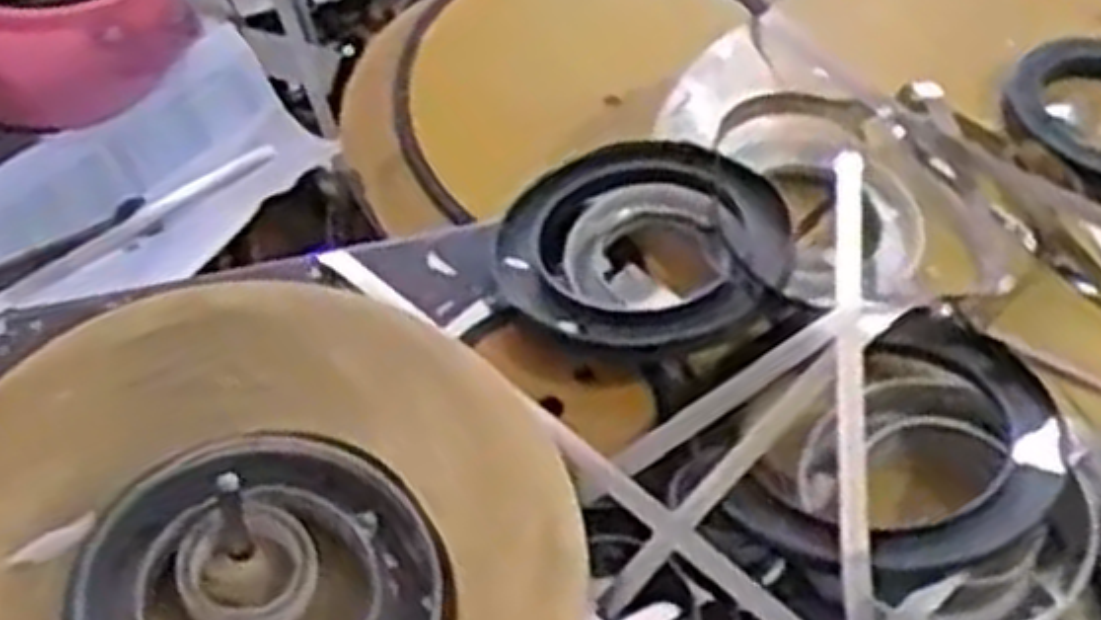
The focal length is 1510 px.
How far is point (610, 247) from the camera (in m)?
0.775
